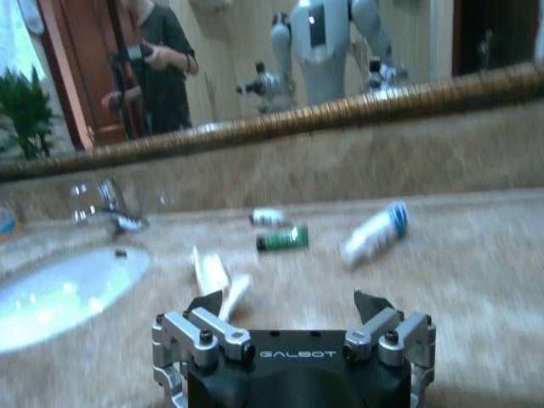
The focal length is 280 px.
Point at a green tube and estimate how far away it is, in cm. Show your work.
Position in the image: (295, 237)
Edges: (257, 241), (308, 236)
Span in the image = √((308 − 257)² + (241 − 236)²) = 51 px
Physical span ≈ 9.8 cm
Distance from the camera = focal length × physical span ÷ span in the image = 280 × 9.8 ÷ 51 = 53.8 cm
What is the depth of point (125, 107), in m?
1.631
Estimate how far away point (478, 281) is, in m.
0.372
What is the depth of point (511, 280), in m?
0.363
